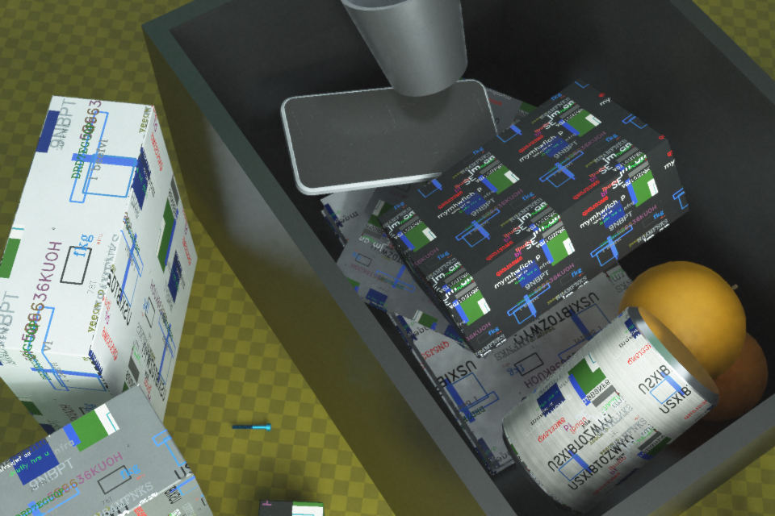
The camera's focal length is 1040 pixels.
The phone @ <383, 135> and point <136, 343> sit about 21 centimeters from each other.
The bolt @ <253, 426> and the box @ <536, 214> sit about 27 centimeters from each other.
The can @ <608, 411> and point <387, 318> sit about 24 centimeters from each other.
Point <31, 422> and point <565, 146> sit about 42 centimeters from each other.
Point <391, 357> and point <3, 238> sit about 41 centimeters from each other.
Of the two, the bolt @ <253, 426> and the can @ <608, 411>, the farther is the bolt.
